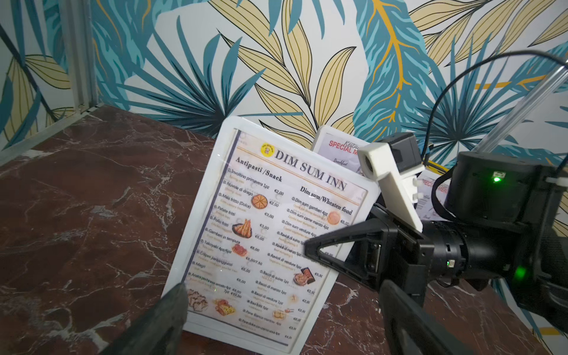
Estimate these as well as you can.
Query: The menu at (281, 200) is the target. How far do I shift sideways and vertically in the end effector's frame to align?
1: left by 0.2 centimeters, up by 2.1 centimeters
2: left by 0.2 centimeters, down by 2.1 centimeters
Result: 2: left by 0.2 centimeters, down by 2.1 centimeters
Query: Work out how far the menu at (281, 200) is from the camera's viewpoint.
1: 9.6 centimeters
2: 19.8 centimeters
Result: 2: 19.8 centimeters
